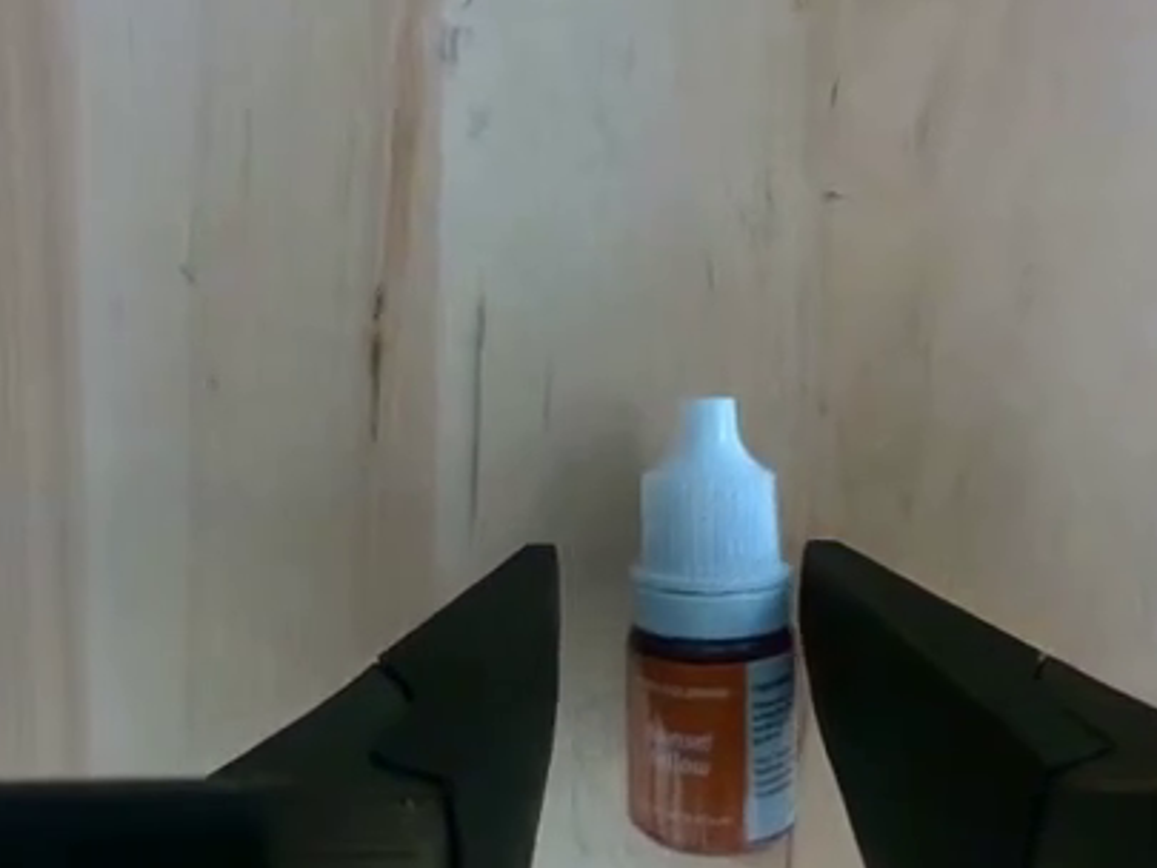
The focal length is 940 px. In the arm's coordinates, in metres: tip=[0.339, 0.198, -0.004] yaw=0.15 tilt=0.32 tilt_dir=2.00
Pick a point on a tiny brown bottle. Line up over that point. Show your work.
Tiny brown bottle: pixel (709, 675)
Going straight down, the gripper lands at: (702, 594)
Error right in the picture ≈ 0.001 m
Error up in the picture ≈ -0.005 m
Picture right, in the arm's axes = (cos(yaw), sin(yaw)) = (cos(0.15), sin(0.15)) = (0.989, 0.149)
Picture up, in the arm's axes = (-sin(yaw), cos(yaw)) = (-0.149, 0.989)
Move = error right · picture right + error up · picture up = 0.001 · (0.989, 0.149) + (-0.005) · (-0.149, 0.989) = (0.002, -0.005) m
Target = tip + move = (0.339, 0.198) + (0.002, -0.005) = (0.341, 0.193) m
Distance to move = √(0.002² + (-0.005)²) = 0.005 m
Lined up before the move (within 0.02 m)? 0.005 < 0.02, so yes
